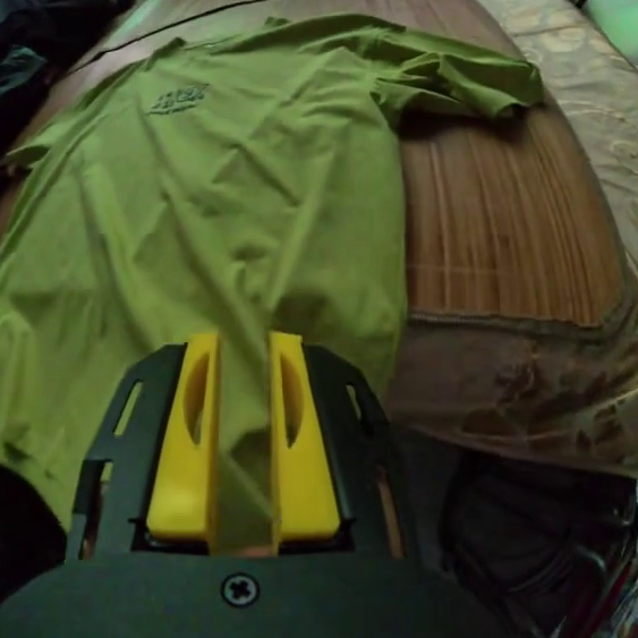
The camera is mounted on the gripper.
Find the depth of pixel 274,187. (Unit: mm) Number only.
273
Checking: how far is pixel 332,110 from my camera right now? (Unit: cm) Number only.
27.9
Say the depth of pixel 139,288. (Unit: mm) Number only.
270
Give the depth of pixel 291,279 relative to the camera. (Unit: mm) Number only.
247
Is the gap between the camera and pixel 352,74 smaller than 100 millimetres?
No.
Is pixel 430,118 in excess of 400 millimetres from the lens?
No.
